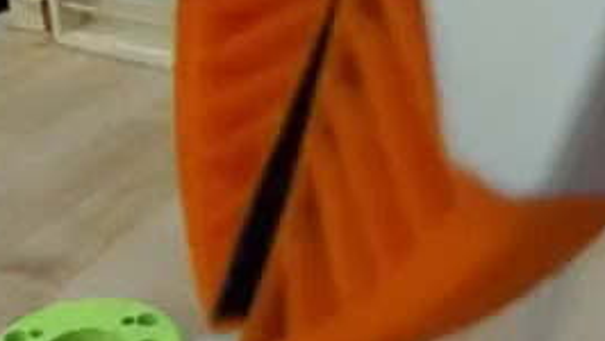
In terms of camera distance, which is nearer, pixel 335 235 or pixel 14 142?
pixel 335 235

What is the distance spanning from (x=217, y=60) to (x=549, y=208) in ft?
0.25

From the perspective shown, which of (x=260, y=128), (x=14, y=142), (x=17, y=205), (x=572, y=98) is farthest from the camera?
(x=14, y=142)

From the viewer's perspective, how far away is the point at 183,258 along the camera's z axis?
47.6cm

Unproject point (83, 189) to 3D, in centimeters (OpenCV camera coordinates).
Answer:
(-13.6, 1.3, 54.0)

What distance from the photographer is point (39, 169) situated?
1.847 ft

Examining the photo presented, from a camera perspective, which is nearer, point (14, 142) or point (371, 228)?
point (371, 228)

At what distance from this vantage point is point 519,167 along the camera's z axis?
0.285 feet

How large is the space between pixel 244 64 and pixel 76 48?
0.62 meters

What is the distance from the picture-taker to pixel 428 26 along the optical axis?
98mm

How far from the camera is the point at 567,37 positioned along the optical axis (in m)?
0.08

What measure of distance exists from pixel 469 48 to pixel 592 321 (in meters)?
0.37

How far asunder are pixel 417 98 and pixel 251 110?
0.148 feet

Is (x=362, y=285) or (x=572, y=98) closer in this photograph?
(x=572, y=98)

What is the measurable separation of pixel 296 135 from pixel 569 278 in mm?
361

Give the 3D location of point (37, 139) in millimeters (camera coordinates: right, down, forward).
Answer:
(-179, -20, 597)

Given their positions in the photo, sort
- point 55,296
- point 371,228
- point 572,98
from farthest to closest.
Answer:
point 55,296 > point 371,228 > point 572,98

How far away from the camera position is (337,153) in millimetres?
122

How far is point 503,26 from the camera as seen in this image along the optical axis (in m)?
0.09

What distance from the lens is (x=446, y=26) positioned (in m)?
0.10

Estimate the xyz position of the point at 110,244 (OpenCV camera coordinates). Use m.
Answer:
(-0.108, 0.043, 0.488)

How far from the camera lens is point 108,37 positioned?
2.402 ft
